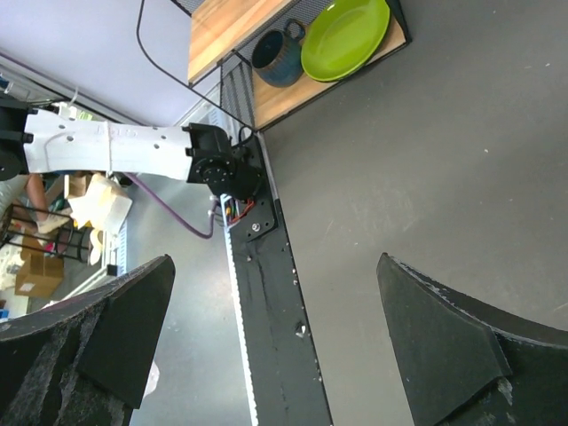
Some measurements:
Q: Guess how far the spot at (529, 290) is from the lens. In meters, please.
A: 0.33 meters
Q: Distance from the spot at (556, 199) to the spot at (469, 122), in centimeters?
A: 13 centimeters
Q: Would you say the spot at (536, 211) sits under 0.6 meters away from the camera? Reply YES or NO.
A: YES
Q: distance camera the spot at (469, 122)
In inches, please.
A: 16 inches
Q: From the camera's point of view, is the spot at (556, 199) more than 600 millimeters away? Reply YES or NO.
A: NO
